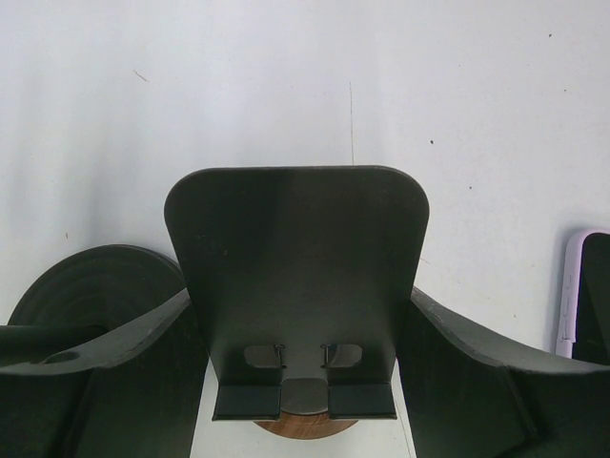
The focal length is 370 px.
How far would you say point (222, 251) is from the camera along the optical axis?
95 millimetres

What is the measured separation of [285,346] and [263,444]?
0.112 metres

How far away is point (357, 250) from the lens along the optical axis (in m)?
0.095

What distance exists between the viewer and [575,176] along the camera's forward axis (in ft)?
0.773

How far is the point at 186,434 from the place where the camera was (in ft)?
0.341

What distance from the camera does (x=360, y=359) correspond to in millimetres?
124

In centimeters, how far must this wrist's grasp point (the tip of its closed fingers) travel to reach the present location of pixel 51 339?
11.2

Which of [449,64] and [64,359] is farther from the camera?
[449,64]

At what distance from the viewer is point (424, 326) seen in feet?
0.323

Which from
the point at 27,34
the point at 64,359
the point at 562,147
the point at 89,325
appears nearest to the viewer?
the point at 64,359

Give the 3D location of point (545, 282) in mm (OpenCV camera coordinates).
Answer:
(141, 30, 219)

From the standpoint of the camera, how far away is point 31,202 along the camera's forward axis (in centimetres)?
23.6

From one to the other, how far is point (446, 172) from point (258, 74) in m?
0.144

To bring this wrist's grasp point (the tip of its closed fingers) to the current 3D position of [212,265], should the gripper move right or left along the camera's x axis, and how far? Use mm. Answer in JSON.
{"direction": "left", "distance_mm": 24}

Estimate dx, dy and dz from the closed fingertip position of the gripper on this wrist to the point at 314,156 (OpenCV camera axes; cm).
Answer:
(0.6, -6.6, 9.3)

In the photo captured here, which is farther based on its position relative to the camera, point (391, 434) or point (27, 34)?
point (27, 34)

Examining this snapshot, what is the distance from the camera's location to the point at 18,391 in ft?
0.152

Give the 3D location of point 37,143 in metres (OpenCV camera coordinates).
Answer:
(-0.182, -0.059, 0.247)

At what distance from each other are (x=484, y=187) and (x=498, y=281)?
0.196 feet

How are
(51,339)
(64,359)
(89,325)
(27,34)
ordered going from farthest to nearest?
1. (27,34)
2. (89,325)
3. (51,339)
4. (64,359)

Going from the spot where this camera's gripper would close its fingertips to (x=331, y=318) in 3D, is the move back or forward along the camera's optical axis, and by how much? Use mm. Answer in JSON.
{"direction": "back", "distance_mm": 38}

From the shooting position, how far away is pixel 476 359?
0.223 feet

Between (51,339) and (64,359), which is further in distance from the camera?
(51,339)

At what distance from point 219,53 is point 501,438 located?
10.83 inches

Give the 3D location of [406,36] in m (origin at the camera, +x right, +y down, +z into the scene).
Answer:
(0.070, -0.140, 0.265)

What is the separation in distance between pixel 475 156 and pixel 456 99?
0.142ft
